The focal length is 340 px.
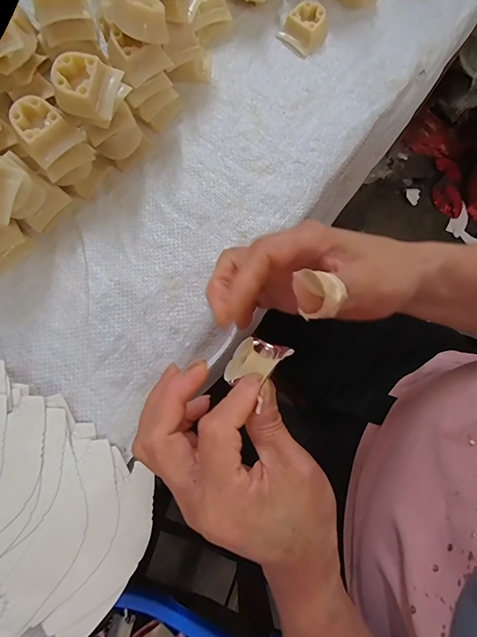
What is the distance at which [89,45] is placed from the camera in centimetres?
28.1

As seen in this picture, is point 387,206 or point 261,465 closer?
point 261,465

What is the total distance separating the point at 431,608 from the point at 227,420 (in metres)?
0.162

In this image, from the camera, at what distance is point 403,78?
32.3 centimetres

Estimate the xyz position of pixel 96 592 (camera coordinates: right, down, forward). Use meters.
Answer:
(-0.098, 0.188, 0.234)

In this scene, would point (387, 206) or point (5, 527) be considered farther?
point (387, 206)

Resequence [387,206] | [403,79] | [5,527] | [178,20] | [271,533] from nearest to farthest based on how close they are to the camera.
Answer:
[271,533] < [5,527] < [178,20] < [403,79] < [387,206]

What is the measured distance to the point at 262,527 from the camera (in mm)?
152

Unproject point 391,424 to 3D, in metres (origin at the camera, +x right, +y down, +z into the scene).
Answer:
(0.132, 0.091, 0.293)

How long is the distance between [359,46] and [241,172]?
0.181 meters

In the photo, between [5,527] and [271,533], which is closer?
[271,533]

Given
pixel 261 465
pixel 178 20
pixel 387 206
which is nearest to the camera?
pixel 261 465

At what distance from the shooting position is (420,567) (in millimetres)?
206

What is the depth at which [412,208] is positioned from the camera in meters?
1.076

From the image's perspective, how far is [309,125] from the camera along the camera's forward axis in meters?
0.312

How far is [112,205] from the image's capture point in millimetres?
294

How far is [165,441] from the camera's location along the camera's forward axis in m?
0.163

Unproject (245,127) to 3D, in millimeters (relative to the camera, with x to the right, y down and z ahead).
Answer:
(7, -175, 313)

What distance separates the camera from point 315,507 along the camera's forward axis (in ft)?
0.552

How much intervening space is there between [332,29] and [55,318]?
37.4cm

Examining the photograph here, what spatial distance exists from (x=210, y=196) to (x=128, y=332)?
136 mm

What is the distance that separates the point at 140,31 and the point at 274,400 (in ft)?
0.893

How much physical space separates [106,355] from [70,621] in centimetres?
18.0
